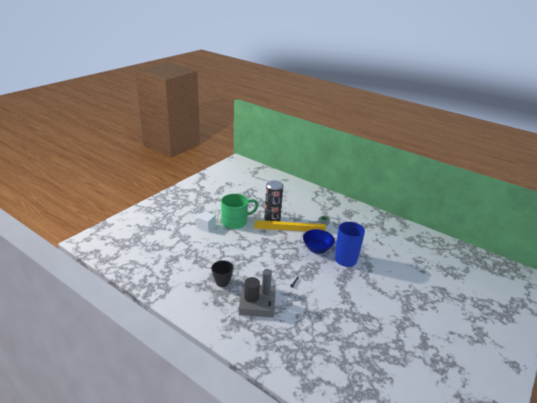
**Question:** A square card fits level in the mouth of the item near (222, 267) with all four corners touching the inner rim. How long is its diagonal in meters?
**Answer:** 0.05

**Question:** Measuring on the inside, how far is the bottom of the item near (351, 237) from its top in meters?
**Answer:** 0.10

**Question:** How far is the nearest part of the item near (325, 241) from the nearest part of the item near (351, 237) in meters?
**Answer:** 0.01

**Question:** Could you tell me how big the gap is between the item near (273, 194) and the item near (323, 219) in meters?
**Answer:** 0.12

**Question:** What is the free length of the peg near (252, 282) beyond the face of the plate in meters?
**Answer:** 0.05

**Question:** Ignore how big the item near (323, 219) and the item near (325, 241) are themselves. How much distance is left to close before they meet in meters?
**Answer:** 0.07

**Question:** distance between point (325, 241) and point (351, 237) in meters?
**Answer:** 0.15

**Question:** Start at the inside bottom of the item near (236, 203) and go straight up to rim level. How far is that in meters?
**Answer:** 0.07

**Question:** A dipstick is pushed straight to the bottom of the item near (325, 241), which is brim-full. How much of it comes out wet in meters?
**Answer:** 0.03

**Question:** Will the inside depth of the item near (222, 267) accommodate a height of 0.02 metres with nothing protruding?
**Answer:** yes

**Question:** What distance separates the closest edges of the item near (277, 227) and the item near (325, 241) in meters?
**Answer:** 0.04

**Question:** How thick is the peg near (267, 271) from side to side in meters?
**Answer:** 0.02

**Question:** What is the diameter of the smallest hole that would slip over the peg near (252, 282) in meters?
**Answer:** 0.04

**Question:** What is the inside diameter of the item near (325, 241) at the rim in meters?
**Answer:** 0.09

